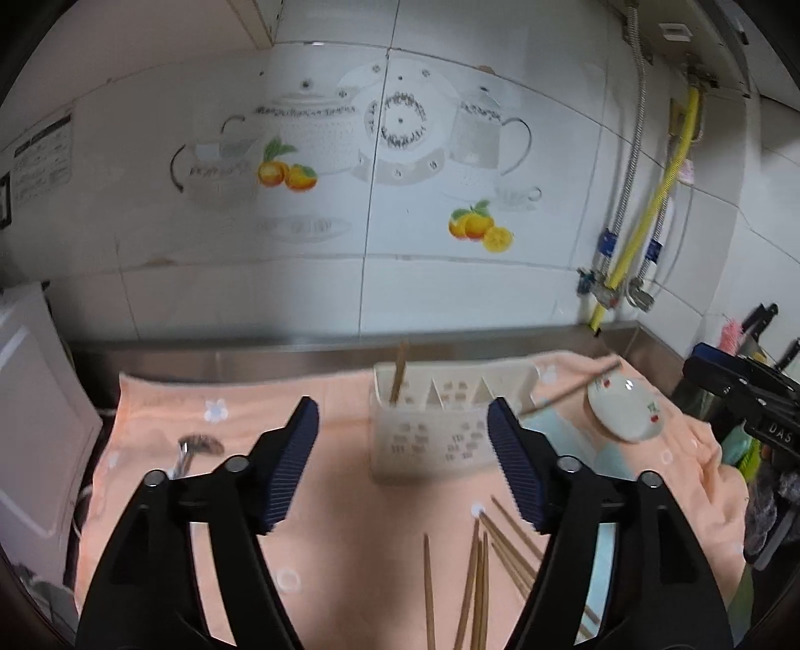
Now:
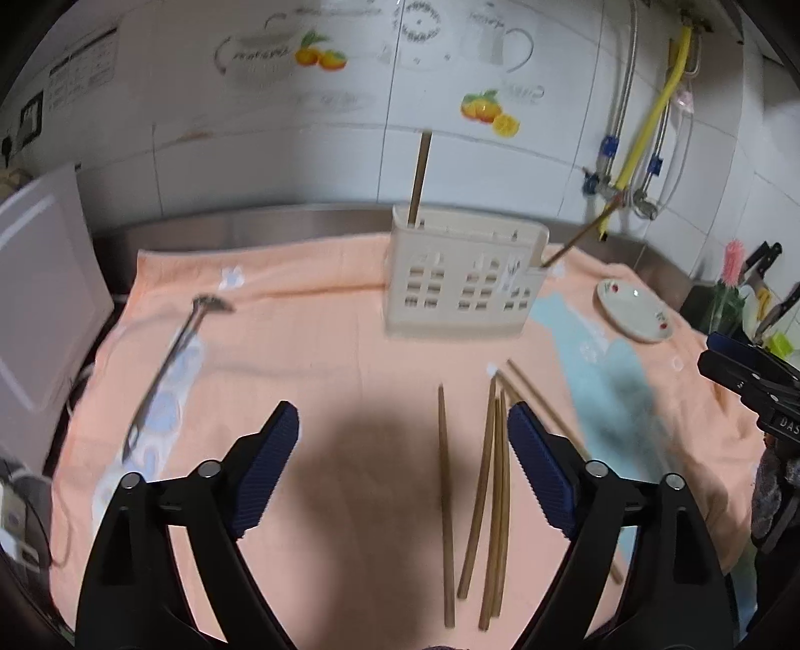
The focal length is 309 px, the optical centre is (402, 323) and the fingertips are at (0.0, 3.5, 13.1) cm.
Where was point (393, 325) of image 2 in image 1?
[380, 475]
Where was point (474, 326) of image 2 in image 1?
[460, 468]
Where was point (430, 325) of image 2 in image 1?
[416, 473]
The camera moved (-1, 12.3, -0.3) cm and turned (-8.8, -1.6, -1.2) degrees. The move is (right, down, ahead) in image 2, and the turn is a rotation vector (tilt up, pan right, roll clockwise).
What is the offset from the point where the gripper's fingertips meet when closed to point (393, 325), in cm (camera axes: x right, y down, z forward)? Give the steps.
Same point in image 1: (380, 475)
Lens distortion: too large to triangulate
Depth by eye ≈ 36.4 cm
Right of the camera = (x - centre x) * depth / focal length = (393 - 402) * 36.4 / 309 = -1.1 cm
Down from the camera = (y - centre y) * depth / focal length = (325 - 323) * 36.4 / 309 = 0.2 cm
From the fingertips = (right, down, depth) - fingertips = (-1.1, 0.2, 36.4) - (0.0, 3.5, 13.1) = (-1.1, -3.3, 23.3) cm
Would closing now pinch that exact spot? no
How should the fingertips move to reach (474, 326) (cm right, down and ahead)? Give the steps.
Same point in image 1: (460, 468)
Lens distortion: too large to triangulate
Depth by eye ≈ 37.2 cm
Right of the camera = (x - centre x) * depth / focal length = (474 - 402) * 37.2 / 309 = 8.7 cm
Down from the camera = (y - centre y) * depth / focal length = (326 - 323) * 37.2 / 309 = 0.4 cm
From the fingertips = (right, down, depth) - fingertips = (8.7, 0.4, 37.2) - (0.0, 3.5, 13.1) = (8.7, -3.1, 24.1) cm
Would closing now pinch that exact spot? no
